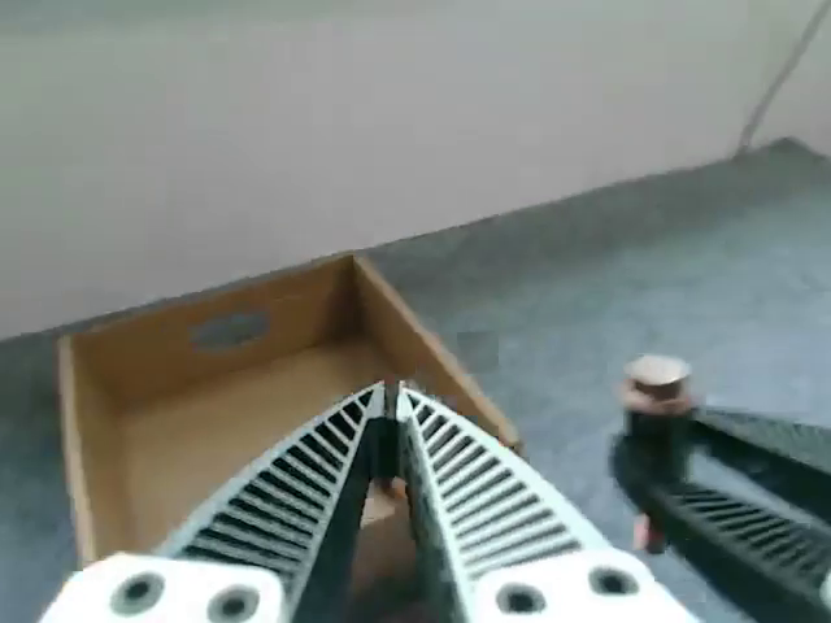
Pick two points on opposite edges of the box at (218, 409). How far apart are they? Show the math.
True size ~ 18.2 cm
Edges: (65, 452), (441, 347)
Size in pixels = sqrt((441 - 65)**2 + (452 - 347)**2) = 390 px
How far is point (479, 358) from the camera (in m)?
0.400
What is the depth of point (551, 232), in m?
0.532
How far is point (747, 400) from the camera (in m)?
0.364
